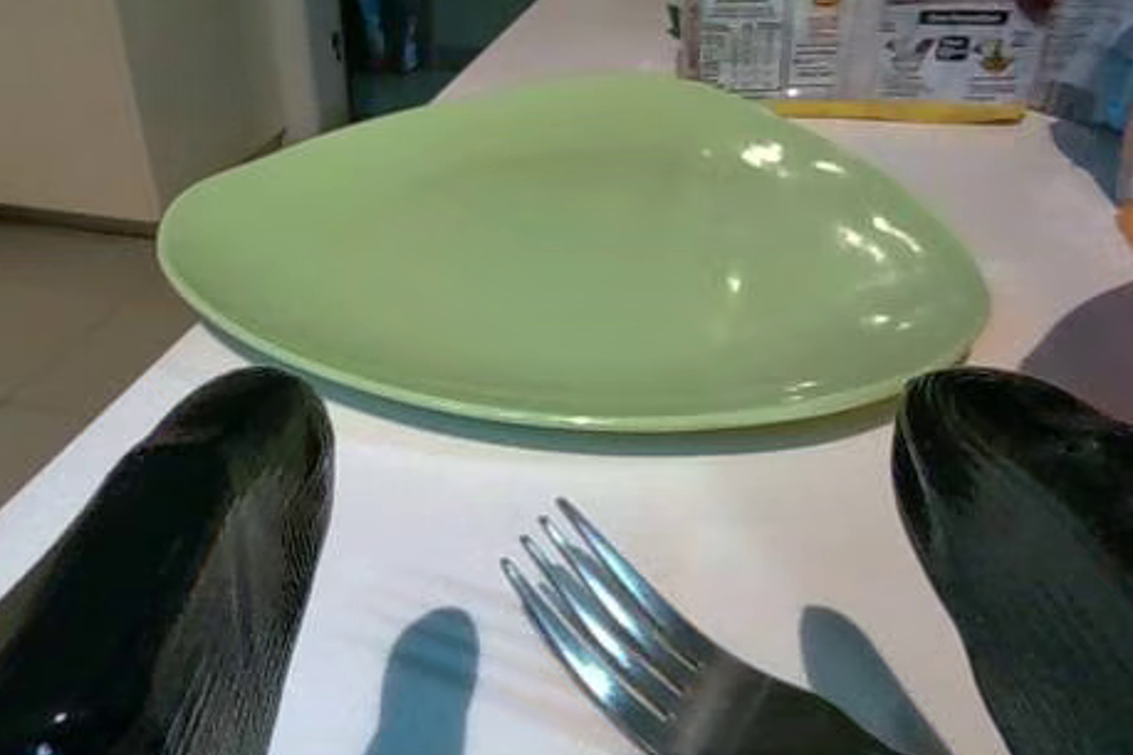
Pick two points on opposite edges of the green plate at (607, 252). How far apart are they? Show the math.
True size ≈ 22.9 cm
Edges: (159, 252), (966, 252)
Size in pixels = 966 - 159 = 807 px
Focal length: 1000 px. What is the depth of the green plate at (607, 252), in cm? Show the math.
Depth = focal length * true size / size in pixels = 1000 * 22.9 / 807 = 28.4 cm
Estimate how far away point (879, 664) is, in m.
0.17
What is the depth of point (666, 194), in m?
0.34
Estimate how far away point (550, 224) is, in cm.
31.6
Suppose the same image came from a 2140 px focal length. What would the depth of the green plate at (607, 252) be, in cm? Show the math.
Depth = focal length * true size / size in pixels = 2140 * 22.9 / 807 = 60.7 cm
